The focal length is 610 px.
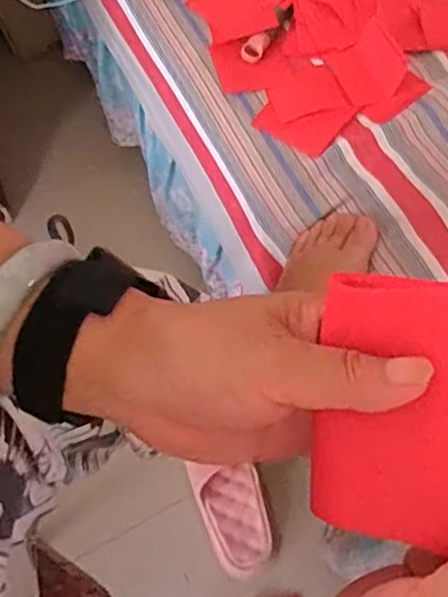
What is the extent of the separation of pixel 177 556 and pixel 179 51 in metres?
0.714

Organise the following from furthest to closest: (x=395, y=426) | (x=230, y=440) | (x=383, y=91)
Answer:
1. (x=383, y=91)
2. (x=230, y=440)
3. (x=395, y=426)

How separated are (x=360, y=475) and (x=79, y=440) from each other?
228 millimetres

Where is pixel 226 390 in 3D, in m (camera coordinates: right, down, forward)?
(0.002, 0.030, 0.221)

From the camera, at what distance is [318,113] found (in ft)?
2.085

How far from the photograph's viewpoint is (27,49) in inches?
55.73

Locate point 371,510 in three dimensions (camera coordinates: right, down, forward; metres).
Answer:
(0.055, 0.076, 0.238)

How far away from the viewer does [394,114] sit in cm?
63.5

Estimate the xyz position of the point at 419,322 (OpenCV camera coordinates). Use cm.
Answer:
(7.4, 0.8, 22.8)

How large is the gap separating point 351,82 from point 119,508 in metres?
0.710

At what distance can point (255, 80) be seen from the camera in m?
0.665

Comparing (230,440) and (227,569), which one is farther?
(227,569)

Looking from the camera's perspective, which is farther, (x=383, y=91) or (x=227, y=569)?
(x=227, y=569)

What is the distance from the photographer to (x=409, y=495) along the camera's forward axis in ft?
0.767

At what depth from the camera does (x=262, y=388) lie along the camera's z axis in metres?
0.222

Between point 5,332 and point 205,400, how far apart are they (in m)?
0.081

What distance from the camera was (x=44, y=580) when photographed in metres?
0.602

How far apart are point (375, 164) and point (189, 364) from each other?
453 mm

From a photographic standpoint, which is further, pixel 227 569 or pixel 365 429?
pixel 227 569

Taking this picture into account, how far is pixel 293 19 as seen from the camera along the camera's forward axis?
681 mm

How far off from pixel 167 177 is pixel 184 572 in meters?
0.565

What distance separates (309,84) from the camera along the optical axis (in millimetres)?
654

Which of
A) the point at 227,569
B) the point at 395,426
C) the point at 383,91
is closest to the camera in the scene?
the point at 395,426
